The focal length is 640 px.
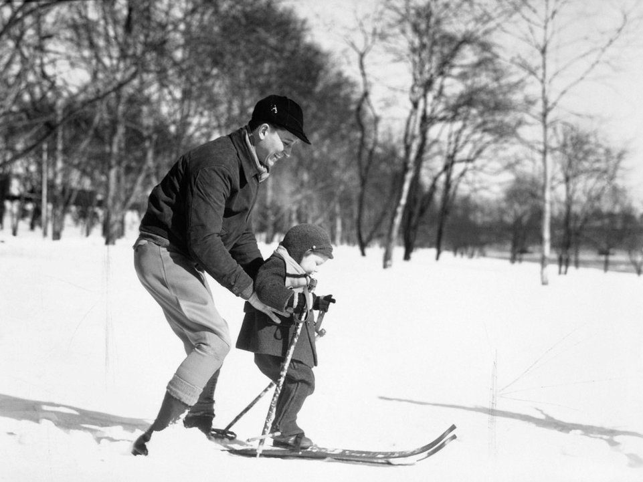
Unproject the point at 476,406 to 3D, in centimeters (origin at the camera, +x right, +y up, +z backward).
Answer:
(121, -129, -500)

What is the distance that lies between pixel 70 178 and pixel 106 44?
1281 cm

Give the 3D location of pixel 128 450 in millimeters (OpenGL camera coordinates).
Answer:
(-932, -1010, -3096)

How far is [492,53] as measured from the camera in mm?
14178

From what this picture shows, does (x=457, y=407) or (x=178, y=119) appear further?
(x=178, y=119)

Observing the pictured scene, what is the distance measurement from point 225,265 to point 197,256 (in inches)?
5.6

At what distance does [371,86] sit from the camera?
66.1 feet

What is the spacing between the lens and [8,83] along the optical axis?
45.0ft

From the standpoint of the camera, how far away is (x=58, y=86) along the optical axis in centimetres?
1499

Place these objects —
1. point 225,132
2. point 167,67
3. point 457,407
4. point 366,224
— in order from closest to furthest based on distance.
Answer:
point 457,407
point 167,67
point 225,132
point 366,224

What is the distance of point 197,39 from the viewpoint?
14658 mm

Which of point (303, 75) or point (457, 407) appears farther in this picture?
point (303, 75)

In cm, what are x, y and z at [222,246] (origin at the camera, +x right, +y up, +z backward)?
(-45, -2, -291)

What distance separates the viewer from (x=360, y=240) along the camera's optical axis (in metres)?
21.3

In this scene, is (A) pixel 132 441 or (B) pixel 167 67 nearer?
(A) pixel 132 441

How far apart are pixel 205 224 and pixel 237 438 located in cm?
141

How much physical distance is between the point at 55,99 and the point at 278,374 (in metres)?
15.7

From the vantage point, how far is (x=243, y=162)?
3.05m

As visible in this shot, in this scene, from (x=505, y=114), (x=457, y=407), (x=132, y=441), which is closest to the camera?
(x=132, y=441)

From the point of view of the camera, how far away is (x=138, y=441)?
9.81 feet

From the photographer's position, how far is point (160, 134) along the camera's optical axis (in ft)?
63.9

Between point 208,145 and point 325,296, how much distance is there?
93cm

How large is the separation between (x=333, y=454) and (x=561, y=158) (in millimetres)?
19527
